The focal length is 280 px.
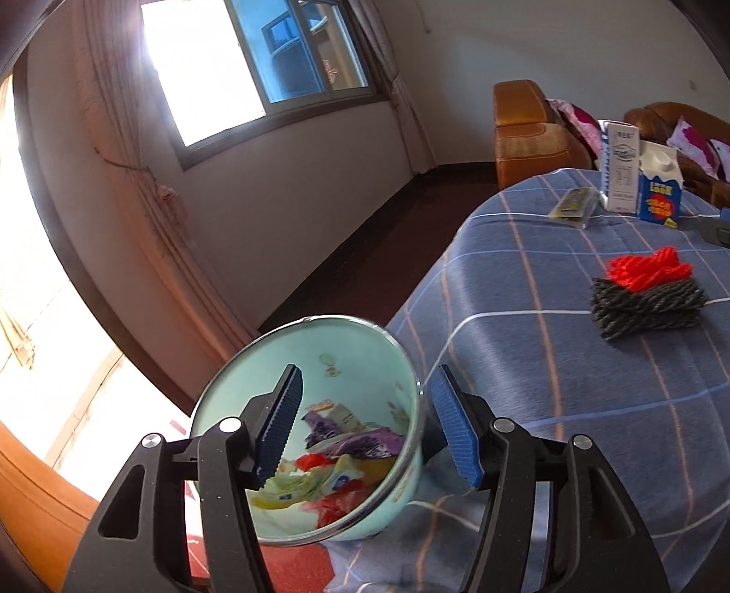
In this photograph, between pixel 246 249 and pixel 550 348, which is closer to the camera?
pixel 550 348

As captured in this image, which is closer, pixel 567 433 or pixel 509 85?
pixel 567 433

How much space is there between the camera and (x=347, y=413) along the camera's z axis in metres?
0.35

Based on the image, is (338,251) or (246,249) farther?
(338,251)

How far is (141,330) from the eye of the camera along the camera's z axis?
0.75 m

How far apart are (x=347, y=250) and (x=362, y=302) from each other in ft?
1.55

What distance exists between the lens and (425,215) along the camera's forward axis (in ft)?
6.36

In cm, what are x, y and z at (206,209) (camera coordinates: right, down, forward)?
(-61.5, -34.0, 94.7)

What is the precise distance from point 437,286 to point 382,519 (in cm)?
22.7

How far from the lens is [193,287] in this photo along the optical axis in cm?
82.2

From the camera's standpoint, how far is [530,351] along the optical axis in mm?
167

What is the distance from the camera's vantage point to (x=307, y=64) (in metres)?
1.32

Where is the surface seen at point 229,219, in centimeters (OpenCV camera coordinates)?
(-55.4, -31.8, 104.3)

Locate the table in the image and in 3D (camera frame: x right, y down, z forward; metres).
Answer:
(527, 366), at (0.106, 0.045, 0.159)

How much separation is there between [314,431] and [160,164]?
39.72 inches

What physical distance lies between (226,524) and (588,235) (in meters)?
0.38

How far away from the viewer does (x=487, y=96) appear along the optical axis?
1814 millimetres

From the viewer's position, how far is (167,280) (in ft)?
2.53
